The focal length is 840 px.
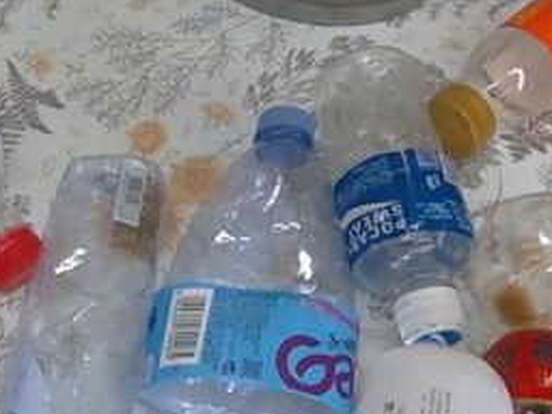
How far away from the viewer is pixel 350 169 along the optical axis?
42.5cm

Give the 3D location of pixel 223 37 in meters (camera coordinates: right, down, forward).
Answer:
(-0.033, -0.106, 0.522)

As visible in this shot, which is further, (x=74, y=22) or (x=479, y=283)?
(x=74, y=22)

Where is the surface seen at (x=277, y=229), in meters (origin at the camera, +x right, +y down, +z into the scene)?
(0.001, 0.010, 0.406)

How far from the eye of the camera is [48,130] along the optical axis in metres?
0.460

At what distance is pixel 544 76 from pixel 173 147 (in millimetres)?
220

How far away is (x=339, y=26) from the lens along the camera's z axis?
0.545m

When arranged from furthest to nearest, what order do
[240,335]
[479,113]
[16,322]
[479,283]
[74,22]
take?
1. [74,22]
2. [479,113]
3. [479,283]
4. [16,322]
5. [240,335]

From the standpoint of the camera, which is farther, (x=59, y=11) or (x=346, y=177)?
(x=59, y=11)

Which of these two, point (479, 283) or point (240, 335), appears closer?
point (240, 335)

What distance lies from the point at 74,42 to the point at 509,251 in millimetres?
278

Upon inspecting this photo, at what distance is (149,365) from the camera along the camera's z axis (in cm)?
36.0

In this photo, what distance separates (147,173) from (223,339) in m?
0.088

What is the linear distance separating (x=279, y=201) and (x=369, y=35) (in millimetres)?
179

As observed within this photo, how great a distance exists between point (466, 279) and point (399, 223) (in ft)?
0.248

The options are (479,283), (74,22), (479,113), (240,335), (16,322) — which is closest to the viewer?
(240,335)

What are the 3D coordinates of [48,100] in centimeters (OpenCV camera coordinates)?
(-12.7, -6.0, 47.2)

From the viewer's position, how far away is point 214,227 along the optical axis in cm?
40.3

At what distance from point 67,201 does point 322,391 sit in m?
0.141

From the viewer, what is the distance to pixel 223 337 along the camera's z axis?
0.355 metres

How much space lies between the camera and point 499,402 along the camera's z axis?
1.126 feet

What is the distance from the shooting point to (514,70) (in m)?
0.487

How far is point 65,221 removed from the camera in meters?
0.376
